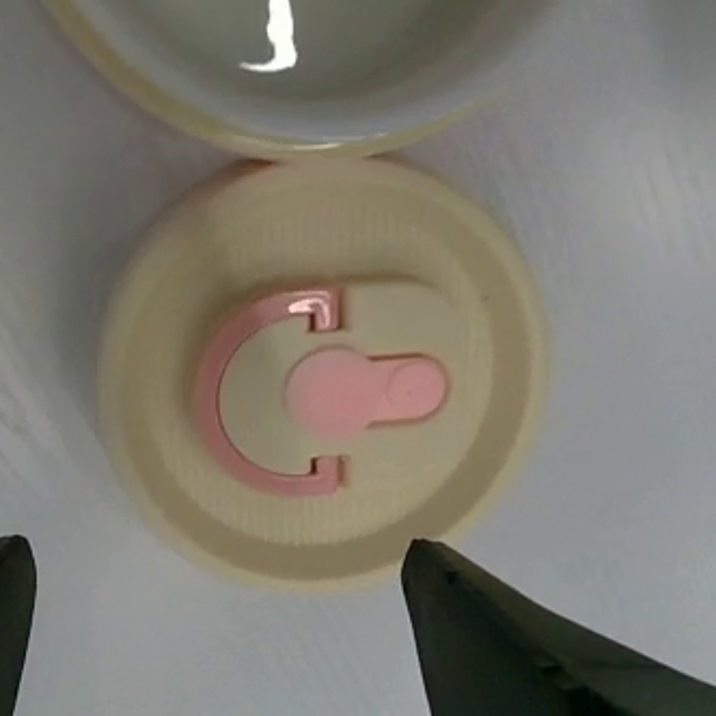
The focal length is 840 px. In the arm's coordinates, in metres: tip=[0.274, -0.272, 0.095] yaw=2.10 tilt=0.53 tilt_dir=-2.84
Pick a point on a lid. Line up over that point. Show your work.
Lid: at (322, 365)
Going straight down, the gripper lands at: (192, 436)
Offset right in the image ≈ 0.032 m
Offset up in the image ≈ 0.019 m
Image right, in the arm's axes = (cos(yaw), sin(yaw)) = (cos(2.10), sin(2.10)) = (-0.505, 0.863)
Image up, in the arm's axes = (-sin(yaw), cos(yaw)) = (-0.863, -0.505)
Move = offset right × image right + offset up × image up = 0.032 × (-0.505, 0.863) + 0.019 × (-0.863, -0.505) = (-0.033, 0.018) m
Goal = tip + move = (0.274, -0.272) + (-0.033, 0.018) = (0.241, -0.254) m
Distance to move = √((-0.033)² + 0.018²) = 0.038 m
Already lined up (within 0.02 m)? 0.038 ≥ 0.02, so no
